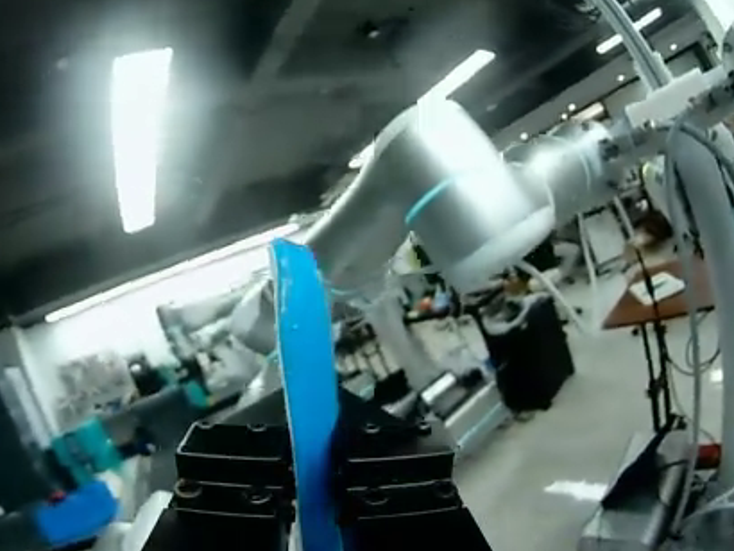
Question: How far is the spot at 172,279 from the blue insole near 303,335?
Answer: 5.39 metres

Question: Compare the depth of the blue insole near 303,335 and the spot at 72,68. Which is farther?
Answer: the spot at 72,68

Question: How far back from the lens is the spot at 172,279?
Answer: 4.78 metres

Question: If I'm looking through this camera, how far away is the spot at 101,186?
Answer: 2.93 metres

Question: In this photo, does the spot at 466,237 lie less than 0.2 metres from the point the shot was taken from? Answer yes or no.
Answer: no

Question: Who's closer to the camera, the spot at 527,158 or the spot at 8,165?
Answer: the spot at 527,158

Question: How far is the spot at 571,24 from where the picture was taken?
Answer: 3.32 metres

